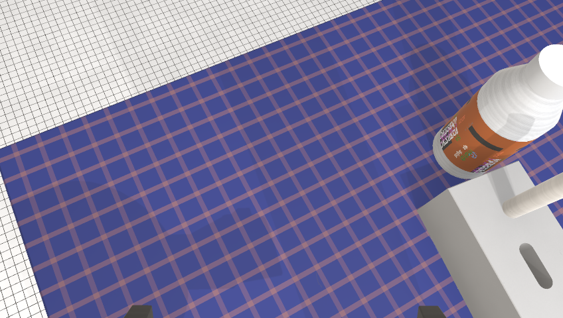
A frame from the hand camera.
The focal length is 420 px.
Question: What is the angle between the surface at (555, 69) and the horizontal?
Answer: 0°

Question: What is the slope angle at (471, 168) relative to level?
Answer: 90°

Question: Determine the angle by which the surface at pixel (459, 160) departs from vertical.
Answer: 0°

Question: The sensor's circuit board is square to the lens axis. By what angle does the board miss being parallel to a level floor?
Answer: 23°

